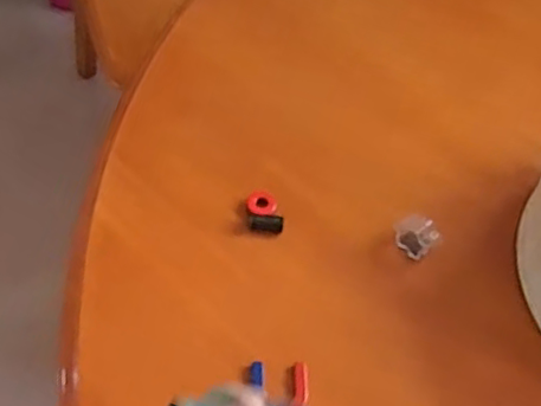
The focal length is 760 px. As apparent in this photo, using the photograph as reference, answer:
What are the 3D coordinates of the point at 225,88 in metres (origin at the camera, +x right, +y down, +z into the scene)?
(-0.037, -0.095, 0.627)

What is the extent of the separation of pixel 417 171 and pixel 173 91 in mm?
207

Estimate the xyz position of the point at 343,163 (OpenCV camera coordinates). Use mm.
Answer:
(57, -30, 590)

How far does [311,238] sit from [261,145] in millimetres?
91

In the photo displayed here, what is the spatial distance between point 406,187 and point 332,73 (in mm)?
127

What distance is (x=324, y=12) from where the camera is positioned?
2.231ft

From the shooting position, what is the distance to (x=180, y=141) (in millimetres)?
591

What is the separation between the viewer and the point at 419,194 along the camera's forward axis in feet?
1.895

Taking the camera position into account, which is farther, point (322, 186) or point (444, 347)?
point (322, 186)

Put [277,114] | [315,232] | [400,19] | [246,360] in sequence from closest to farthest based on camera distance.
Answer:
[246,360]
[315,232]
[277,114]
[400,19]

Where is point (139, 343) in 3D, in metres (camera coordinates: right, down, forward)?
(-0.086, 0.092, 0.494)

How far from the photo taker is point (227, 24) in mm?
667

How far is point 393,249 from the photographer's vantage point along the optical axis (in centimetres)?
55.4

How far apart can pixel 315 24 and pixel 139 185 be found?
0.228 m

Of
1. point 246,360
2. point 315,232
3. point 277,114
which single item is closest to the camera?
point 246,360

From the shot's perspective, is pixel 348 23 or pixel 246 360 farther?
pixel 348 23

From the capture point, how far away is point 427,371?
0.510 meters

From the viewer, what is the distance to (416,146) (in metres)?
0.603

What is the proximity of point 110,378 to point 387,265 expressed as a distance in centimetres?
20.9

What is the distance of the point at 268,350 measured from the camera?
504mm

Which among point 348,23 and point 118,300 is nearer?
point 118,300

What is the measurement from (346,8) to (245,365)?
0.351 meters

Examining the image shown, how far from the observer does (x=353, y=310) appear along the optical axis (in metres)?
0.529
